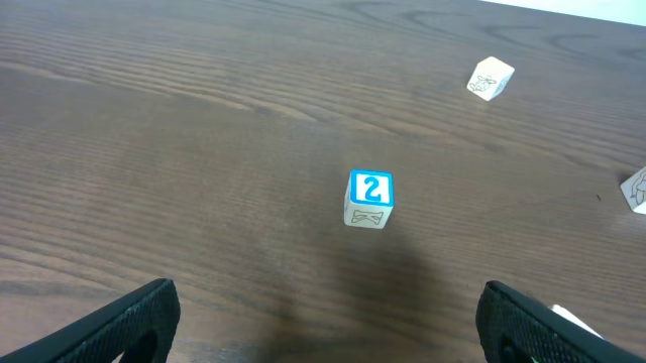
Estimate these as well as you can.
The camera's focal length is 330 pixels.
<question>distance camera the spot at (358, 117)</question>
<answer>It's roughly 31.7cm from the lens.</answer>
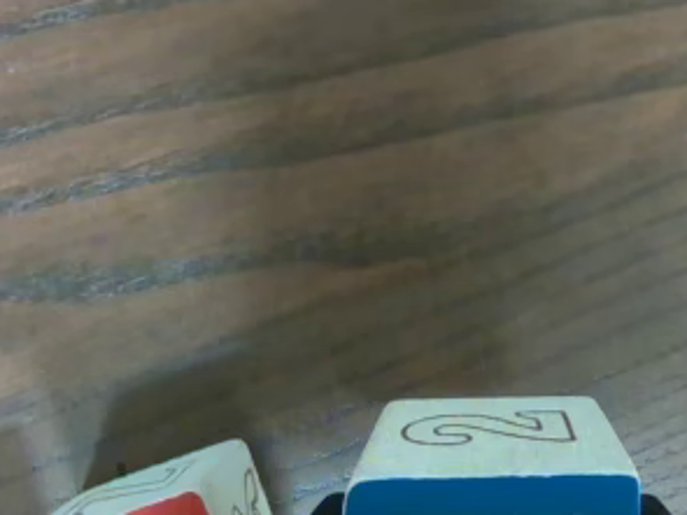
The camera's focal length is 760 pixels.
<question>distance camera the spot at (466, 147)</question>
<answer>It's roughly 13.2cm from the lens.</answer>
